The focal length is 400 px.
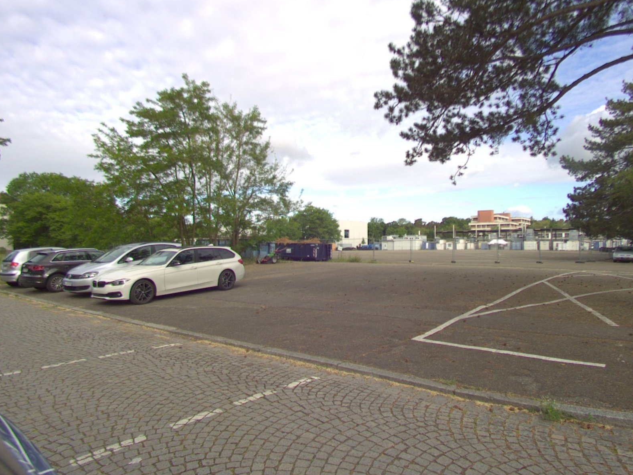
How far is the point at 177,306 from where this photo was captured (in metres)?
10.4

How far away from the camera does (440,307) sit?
8937mm

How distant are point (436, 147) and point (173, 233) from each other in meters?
16.0

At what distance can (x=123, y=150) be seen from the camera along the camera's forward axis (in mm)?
20697

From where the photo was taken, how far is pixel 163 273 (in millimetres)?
11245

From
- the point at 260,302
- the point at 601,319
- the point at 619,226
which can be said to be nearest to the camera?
the point at 601,319

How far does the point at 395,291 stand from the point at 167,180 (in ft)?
52.1

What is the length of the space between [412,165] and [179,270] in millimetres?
7228

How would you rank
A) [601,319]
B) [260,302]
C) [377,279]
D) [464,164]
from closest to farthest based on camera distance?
[601,319]
[260,302]
[464,164]
[377,279]

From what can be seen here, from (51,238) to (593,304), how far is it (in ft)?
282

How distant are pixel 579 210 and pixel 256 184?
3403cm

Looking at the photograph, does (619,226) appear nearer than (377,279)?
No

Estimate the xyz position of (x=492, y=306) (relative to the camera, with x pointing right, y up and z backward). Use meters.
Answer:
(3.89, -1.48, -8.70)

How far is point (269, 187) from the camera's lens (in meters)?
26.3

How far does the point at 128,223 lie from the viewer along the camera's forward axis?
2042cm

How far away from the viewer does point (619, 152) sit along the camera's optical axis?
1648 inches

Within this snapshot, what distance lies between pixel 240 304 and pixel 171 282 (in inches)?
98.0

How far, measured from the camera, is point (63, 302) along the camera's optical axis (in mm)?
12089

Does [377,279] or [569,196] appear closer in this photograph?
[377,279]

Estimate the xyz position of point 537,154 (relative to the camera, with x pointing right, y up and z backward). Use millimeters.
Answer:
(8196, 2976, -14514)

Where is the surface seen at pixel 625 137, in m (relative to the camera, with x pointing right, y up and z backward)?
(29.86, 9.37, -37.57)

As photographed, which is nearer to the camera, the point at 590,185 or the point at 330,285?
the point at 330,285

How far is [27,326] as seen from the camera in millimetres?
8173
